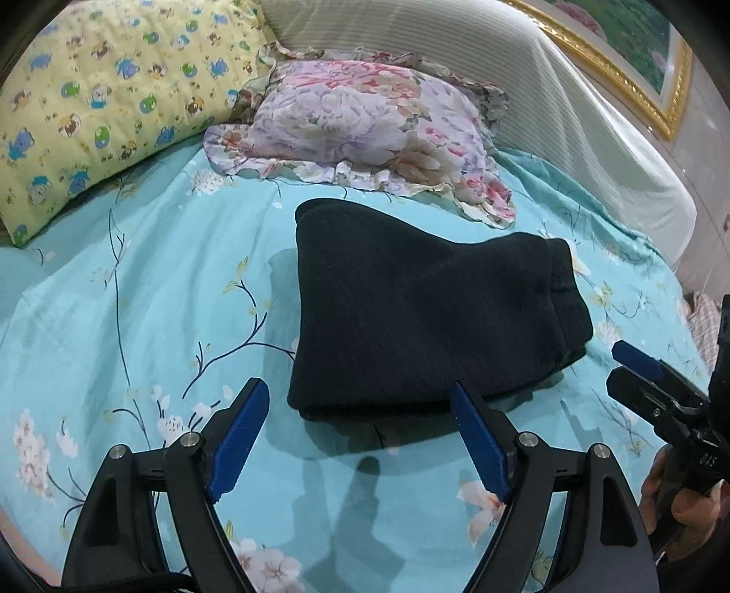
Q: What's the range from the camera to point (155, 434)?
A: about 12.6 centimeters
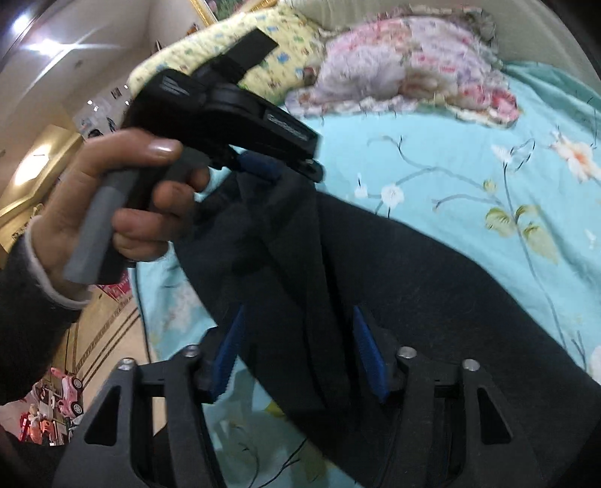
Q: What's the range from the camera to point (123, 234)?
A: about 10.6 centimeters
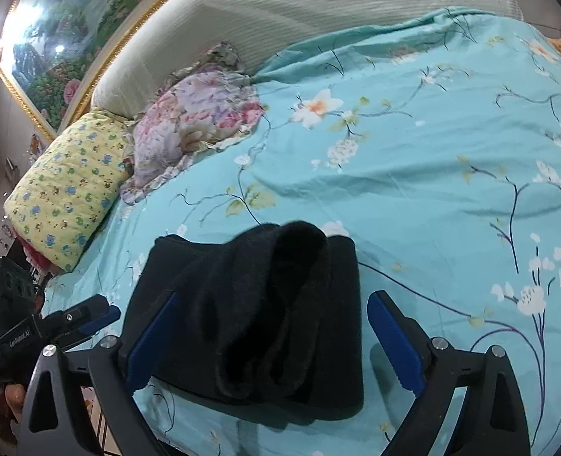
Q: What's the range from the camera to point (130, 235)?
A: about 47.3 centimeters
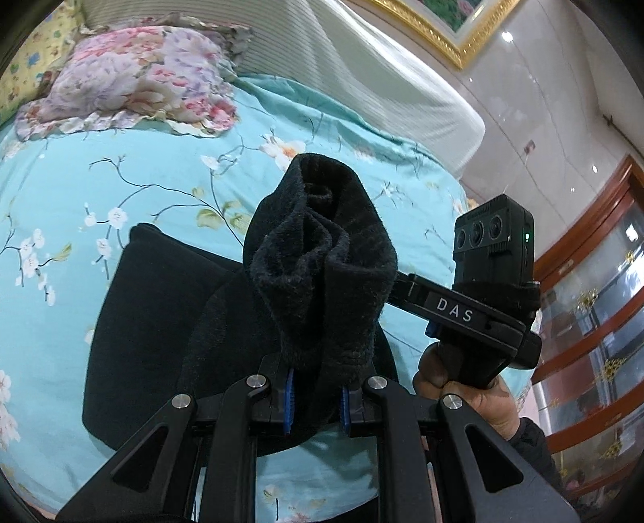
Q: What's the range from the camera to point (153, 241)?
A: about 16.8 centimeters
